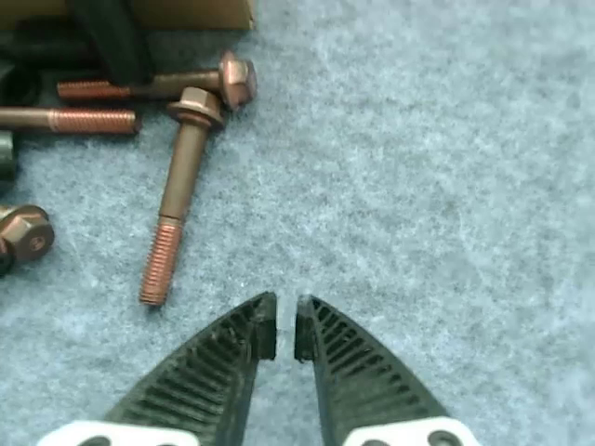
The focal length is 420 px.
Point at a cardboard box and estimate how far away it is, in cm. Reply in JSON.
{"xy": [160, 14], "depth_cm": 15.6}
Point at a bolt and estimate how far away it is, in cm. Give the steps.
Location: (197, 111)
Edge pixels: (171, 281), (199, 89)
Span in pixels = √((199 - 171)² + (281 - 89)²) = 194 px
Physical span ≈ 6.6 cm
Distance from the camera = focal length · physical span / span in pixels = 420 · 6.6 / 194 = 14.3 cm
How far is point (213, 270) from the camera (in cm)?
14.6
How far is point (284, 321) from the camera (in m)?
0.14
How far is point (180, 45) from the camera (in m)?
0.16
